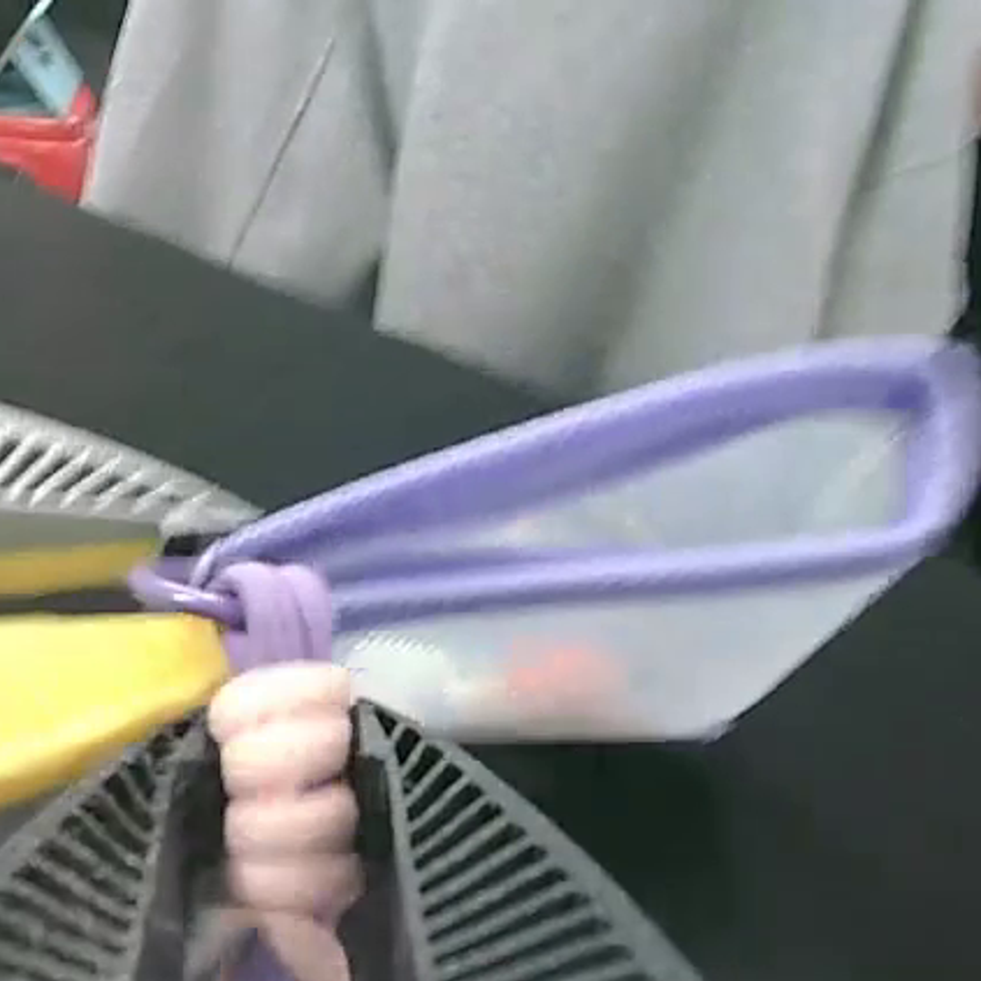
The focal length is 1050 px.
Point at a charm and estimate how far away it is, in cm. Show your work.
Position in the image: (284, 789)
Edge pixels: (228, 886), (358, 888)
Apparent size = √((358 − 228)² + (888 − 886)²) = 130 px
Actual size ≈ 1.5 cm
Distance = focal length × actual size / apparent size = 1050 × 1.5 / 130 = 12.1 cm
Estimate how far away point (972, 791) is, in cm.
30.6
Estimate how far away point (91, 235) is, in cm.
55.7
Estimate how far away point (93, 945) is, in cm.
8.8
